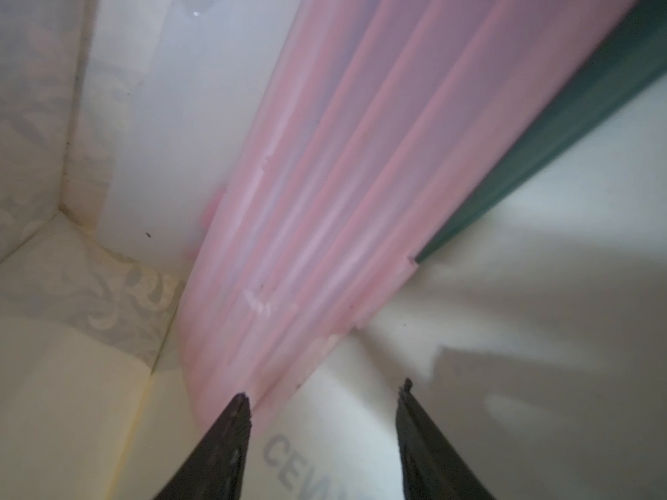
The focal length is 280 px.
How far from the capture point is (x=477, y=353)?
100 millimetres

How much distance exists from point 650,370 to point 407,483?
0.070 m

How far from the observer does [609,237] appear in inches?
3.07

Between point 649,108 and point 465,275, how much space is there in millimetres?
60

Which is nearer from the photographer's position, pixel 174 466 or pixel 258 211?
pixel 258 211

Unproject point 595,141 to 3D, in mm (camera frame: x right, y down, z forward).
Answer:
(70, -27, 78)

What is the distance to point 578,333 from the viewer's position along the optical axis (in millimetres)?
83

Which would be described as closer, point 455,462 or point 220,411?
point 455,462

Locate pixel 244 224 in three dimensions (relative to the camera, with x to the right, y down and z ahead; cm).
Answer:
(-4.1, -1.1, 12.7)

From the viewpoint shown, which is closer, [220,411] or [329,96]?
[329,96]

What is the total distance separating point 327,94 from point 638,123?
3.36 inches

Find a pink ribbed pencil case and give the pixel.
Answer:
(318,195)

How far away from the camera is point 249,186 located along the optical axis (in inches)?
4.91

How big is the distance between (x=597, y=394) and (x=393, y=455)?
0.238ft

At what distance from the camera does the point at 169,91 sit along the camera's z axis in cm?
13.0

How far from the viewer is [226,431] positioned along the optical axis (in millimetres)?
74

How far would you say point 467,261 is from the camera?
0.103m

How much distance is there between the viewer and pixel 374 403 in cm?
12.3
